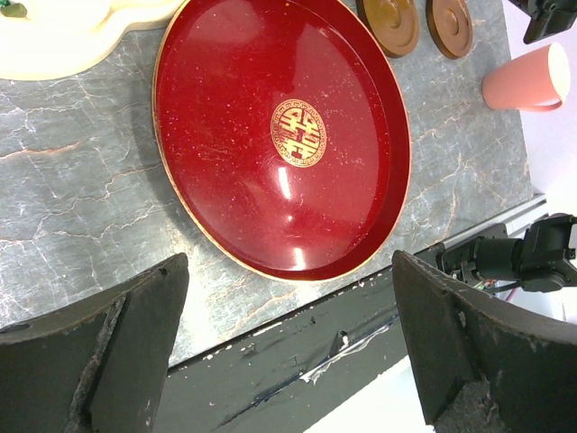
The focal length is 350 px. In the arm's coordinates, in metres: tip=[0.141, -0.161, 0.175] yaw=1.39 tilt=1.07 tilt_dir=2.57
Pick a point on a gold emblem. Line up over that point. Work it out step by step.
Gold emblem: pixel (297, 126)
Going straight down, the gripper lands at: (172, 256)
Error right in the picture ≈ 0.123 m
Error up in the picture ≈ 0.130 m
Picture right, in the arm's axes = (cos(yaw), sin(yaw)) = (cos(1.39), sin(1.39)) = (0.180, 0.984)
Picture up, in the arm's axes = (-sin(yaw), cos(yaw)) = (-0.984, 0.180)
Move = error right * picture right + error up * picture up = 0.123 * (0.180, 0.984) + 0.130 * (-0.984, 0.180) = (-0.106, 0.144) m
New position = tip + move = (0.141, -0.161) + (-0.106, 0.144) = (0.035, -0.017) m
Length of the move = sqrt((-0.106)^2 + 0.144^2) = 0.179 m
Already lined up (within 0.02 m)? 0.179 >= 0.02, so no
